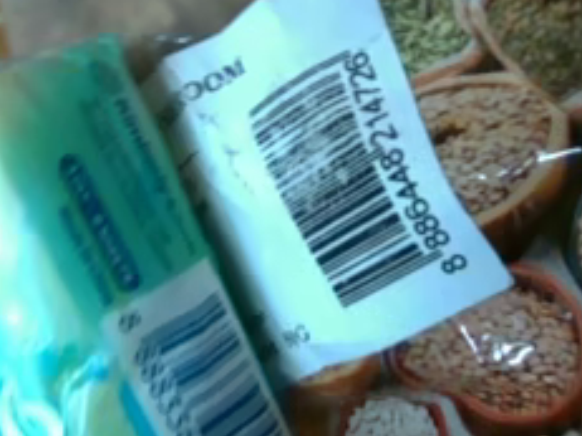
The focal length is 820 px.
depth of the teal carton at (x=74, y=311) = 0.081 m
lens-to-point (x=580, y=185) distance = 0.071 m
